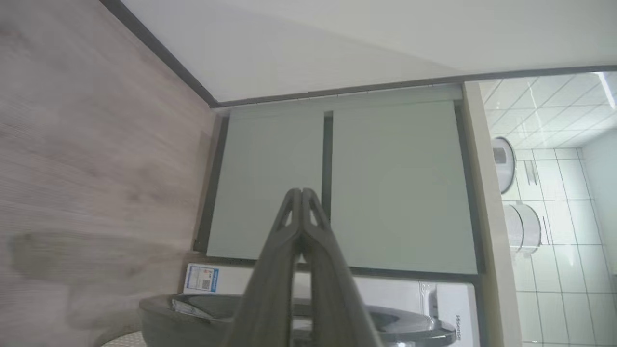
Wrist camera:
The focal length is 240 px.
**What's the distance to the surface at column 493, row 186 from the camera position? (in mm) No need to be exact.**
595

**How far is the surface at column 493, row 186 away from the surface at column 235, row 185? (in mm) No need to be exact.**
738

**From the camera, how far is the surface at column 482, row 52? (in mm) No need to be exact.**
561

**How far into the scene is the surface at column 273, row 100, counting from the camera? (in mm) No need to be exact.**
803

